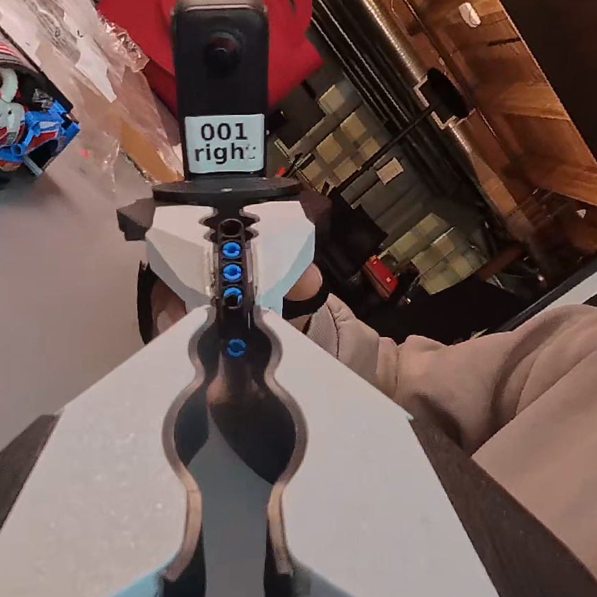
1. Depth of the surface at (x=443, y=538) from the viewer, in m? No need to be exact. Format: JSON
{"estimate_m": 0.07}
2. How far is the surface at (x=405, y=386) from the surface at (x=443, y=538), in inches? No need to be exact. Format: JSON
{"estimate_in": 15}
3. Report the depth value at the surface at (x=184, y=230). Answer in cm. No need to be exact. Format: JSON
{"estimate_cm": 21}
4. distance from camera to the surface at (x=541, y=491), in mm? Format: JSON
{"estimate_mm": 313}
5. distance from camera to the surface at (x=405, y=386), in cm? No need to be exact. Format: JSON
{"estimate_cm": 46}
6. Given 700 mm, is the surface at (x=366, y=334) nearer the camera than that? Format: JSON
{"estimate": true}
